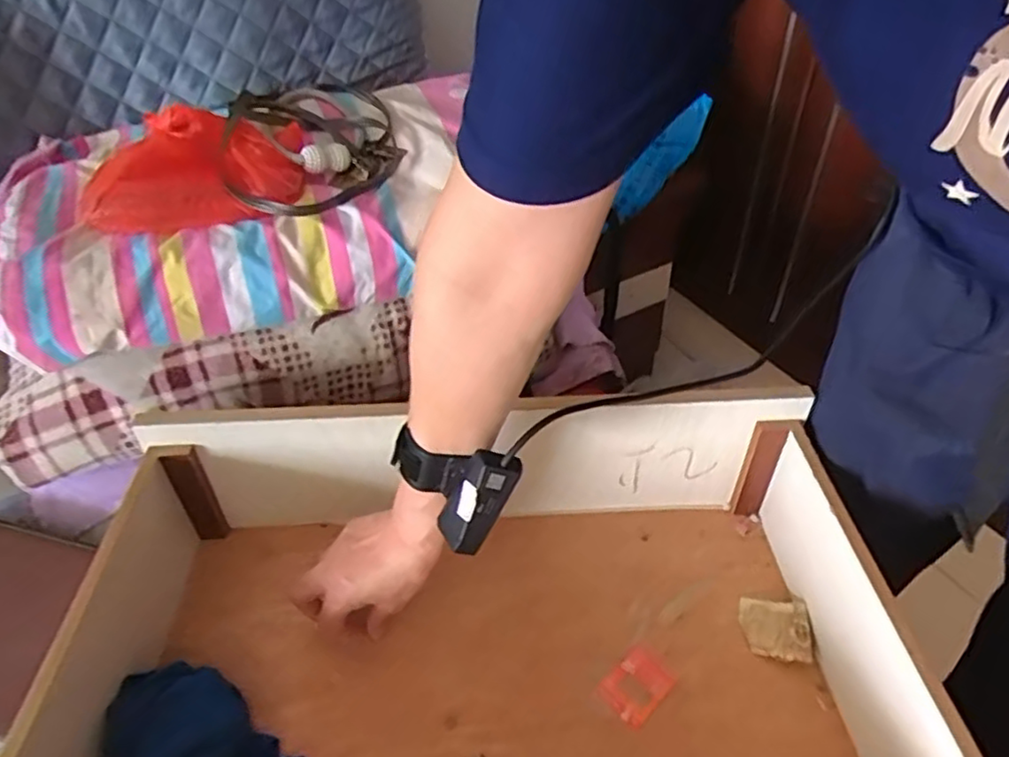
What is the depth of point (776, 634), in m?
0.55
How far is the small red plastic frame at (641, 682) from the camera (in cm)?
53.1
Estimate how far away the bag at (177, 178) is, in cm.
64.4
